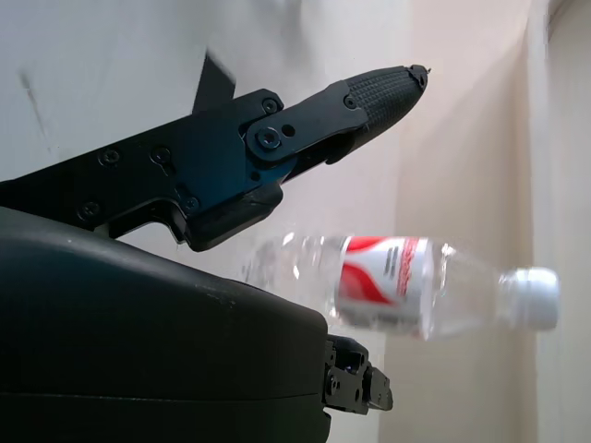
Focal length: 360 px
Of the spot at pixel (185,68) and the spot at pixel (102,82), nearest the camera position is the spot at pixel (102,82).
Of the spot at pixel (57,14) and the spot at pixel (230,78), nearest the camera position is the spot at pixel (57,14).
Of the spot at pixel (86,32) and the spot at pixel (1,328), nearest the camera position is the spot at pixel (1,328).
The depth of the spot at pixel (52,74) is 12 cm.
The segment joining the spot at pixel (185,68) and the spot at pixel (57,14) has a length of 6 cm.
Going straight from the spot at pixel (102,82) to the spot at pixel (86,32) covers 2 cm.
